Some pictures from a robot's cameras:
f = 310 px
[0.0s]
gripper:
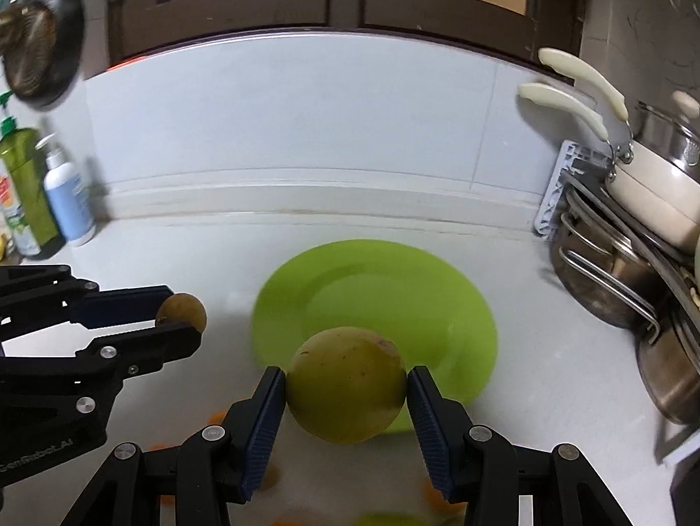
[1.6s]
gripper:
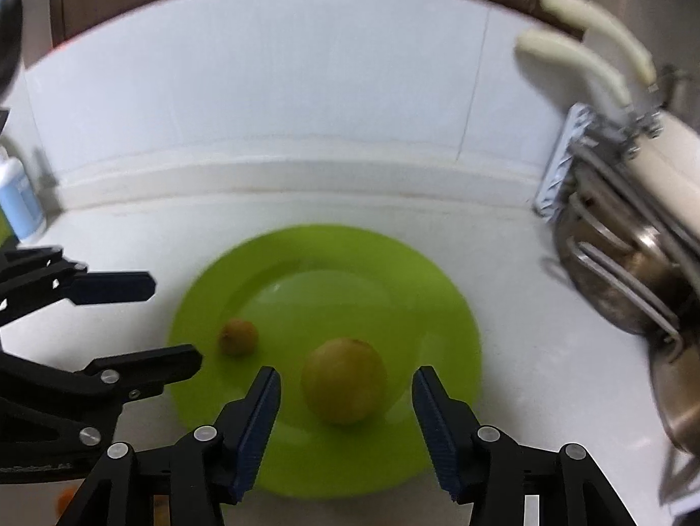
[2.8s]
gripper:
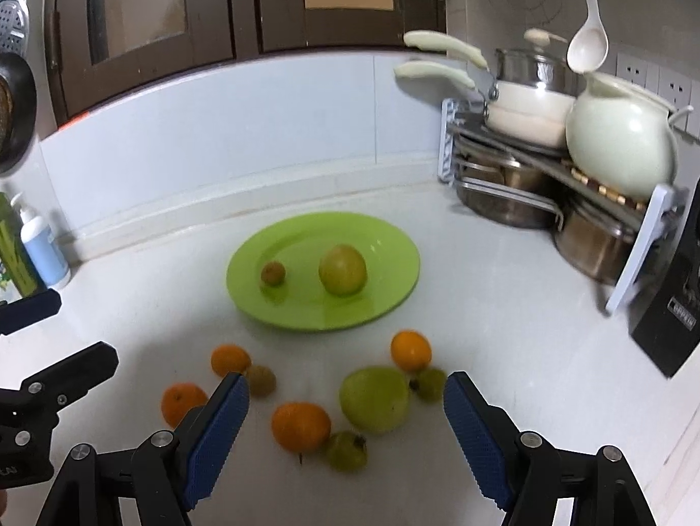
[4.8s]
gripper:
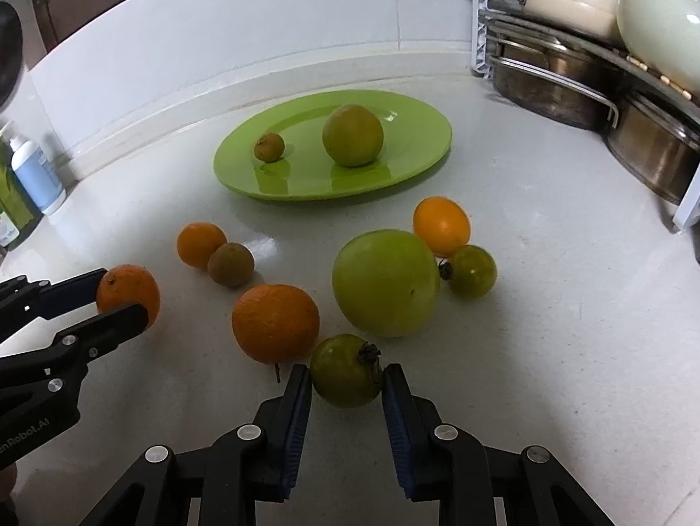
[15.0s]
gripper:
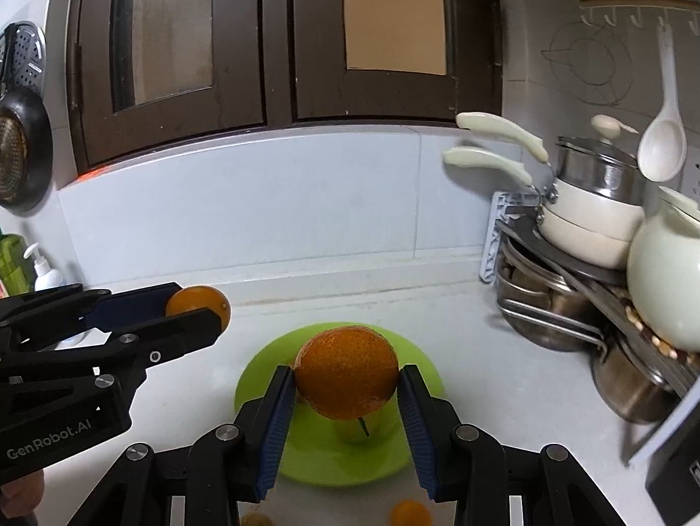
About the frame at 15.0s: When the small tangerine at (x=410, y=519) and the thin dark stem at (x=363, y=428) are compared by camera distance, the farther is the thin dark stem.
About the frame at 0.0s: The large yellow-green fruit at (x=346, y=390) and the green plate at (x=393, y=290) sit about 228 mm from each other.
